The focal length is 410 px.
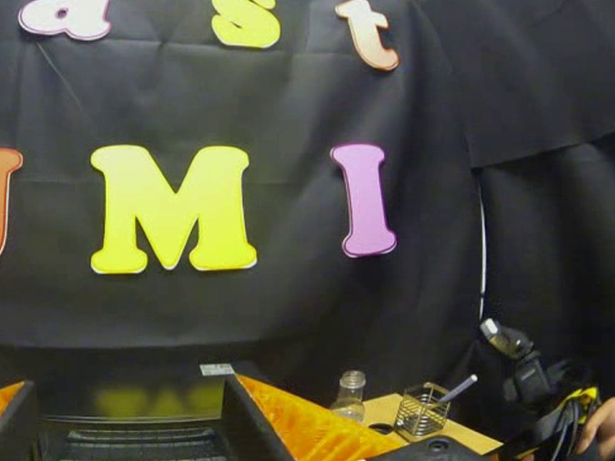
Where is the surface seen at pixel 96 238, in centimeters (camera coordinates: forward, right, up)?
(65.2, -37.5, -1.8)

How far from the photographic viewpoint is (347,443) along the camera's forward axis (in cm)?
10.1

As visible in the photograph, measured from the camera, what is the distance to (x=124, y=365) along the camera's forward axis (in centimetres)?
64.0

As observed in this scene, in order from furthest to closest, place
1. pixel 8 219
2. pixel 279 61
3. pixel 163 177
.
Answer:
1. pixel 279 61
2. pixel 163 177
3. pixel 8 219

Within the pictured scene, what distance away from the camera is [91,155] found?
2.199ft

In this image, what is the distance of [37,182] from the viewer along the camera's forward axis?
0.61m

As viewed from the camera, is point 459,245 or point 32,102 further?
point 459,245

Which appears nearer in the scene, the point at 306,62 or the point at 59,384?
the point at 59,384

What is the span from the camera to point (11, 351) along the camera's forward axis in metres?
0.55

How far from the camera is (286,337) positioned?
2.606 feet

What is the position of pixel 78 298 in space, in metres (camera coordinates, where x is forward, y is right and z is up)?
(0.620, -0.394, -0.145)

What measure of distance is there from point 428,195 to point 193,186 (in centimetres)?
57.4

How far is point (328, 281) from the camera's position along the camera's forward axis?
2.755ft

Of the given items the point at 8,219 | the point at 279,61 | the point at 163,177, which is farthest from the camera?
the point at 279,61

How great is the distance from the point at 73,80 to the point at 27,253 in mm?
422

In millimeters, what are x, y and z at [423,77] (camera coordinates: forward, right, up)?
(1039, 367, 455)

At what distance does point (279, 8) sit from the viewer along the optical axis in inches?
37.21

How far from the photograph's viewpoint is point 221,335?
0.73 meters

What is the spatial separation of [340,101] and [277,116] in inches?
6.67

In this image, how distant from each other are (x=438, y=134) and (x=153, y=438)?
98.6cm

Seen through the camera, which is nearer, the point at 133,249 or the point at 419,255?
the point at 133,249

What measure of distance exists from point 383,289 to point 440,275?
16.1 cm

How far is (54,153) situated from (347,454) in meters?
0.77
